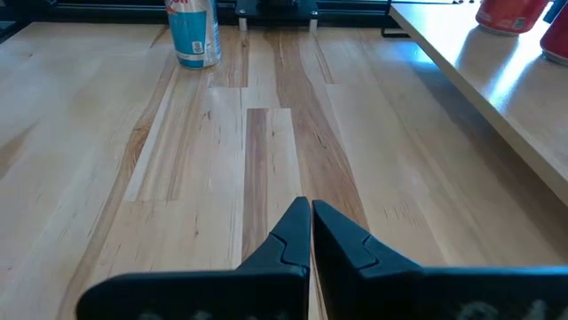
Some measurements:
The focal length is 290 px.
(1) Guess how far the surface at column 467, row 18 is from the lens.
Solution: 38.9 centimetres
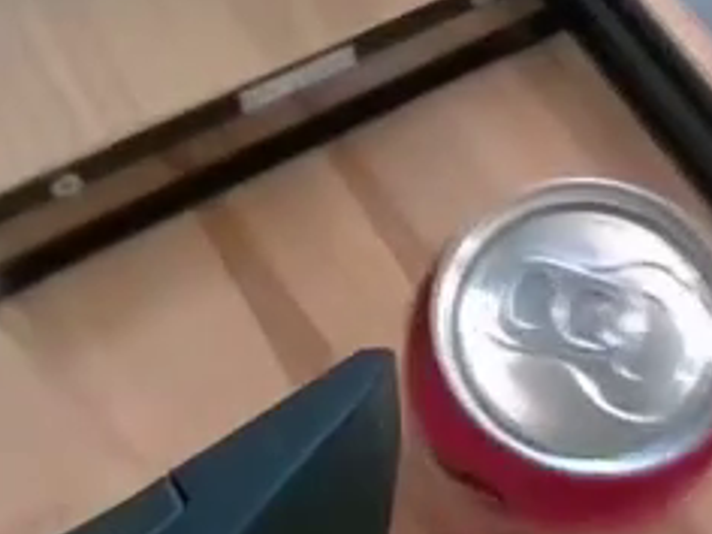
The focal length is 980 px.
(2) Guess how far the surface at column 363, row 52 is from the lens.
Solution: 29.4 centimetres
